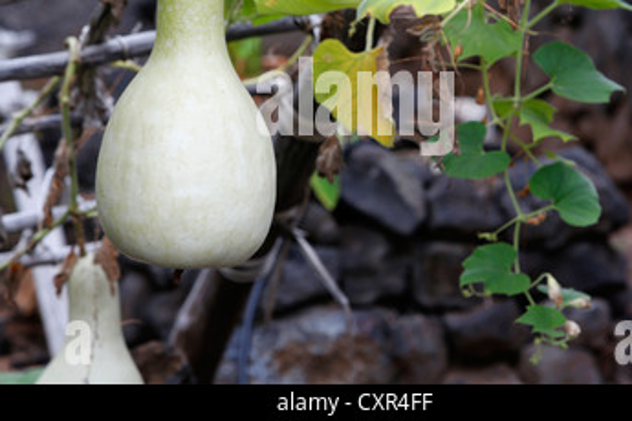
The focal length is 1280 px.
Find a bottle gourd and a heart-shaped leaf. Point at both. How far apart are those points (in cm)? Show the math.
Bottle gourd: pixel (187, 129), depth ≈ 108.2 cm
Heart-shaped leaf: pixel (354, 88), depth ≈ 107.8 cm
Offset in the image plane ≈ 14.4 cm
Depth offset = 108.2 - 107.8 = 0.4 cm
Straight-line distance = sqrt(offset in the image plane^2 + depth offset^2) = sqrt(14.4^2 + 0.4^2) = 14.4 cm
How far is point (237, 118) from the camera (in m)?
1.106
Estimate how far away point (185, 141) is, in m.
1.077
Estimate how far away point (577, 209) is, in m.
1.448
